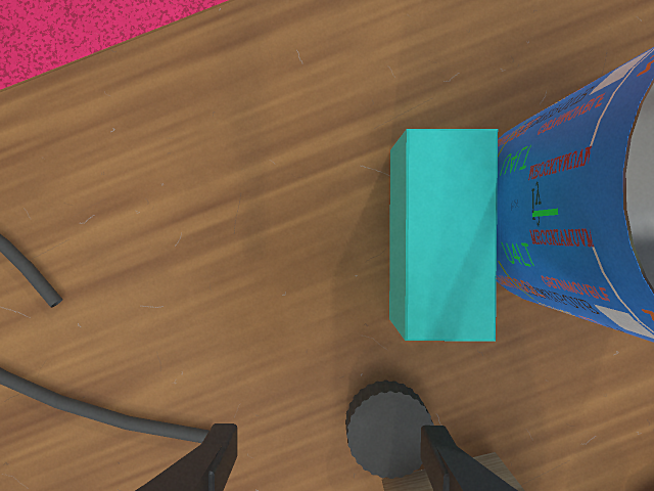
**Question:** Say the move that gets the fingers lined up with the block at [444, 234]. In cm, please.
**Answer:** 3.6 cm right; 6.2 cm up

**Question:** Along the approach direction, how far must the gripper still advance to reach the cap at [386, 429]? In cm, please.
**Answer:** 3.5 cm

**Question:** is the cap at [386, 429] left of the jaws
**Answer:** No

